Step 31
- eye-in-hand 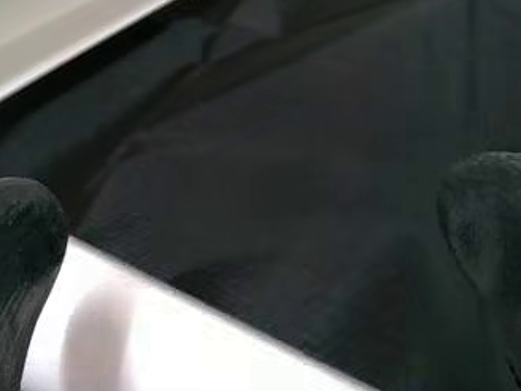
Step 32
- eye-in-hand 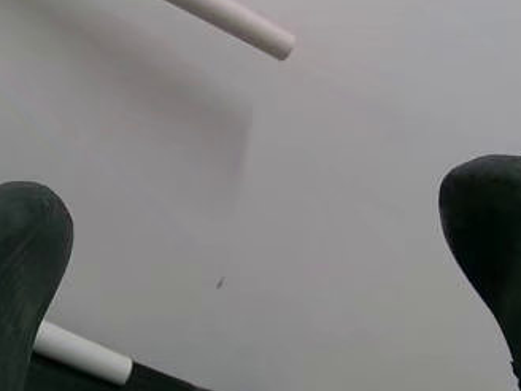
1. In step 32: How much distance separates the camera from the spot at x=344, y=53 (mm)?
Roughly 579 mm.
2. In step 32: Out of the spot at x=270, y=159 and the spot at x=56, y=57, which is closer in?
The spot at x=56, y=57.
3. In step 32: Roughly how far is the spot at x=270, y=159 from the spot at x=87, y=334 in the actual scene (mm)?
Roughly 232 mm.
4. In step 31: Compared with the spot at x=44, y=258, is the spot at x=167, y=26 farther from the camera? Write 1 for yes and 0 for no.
1
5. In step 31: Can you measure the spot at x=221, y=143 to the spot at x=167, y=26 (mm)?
Roughly 105 mm.
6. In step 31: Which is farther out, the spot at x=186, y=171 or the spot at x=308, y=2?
The spot at x=308, y=2.
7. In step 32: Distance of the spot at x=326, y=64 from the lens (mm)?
Roughly 578 mm.
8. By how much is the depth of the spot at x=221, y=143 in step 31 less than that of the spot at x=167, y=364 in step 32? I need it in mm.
407 mm.
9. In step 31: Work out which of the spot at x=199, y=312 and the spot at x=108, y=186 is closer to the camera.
The spot at x=199, y=312.
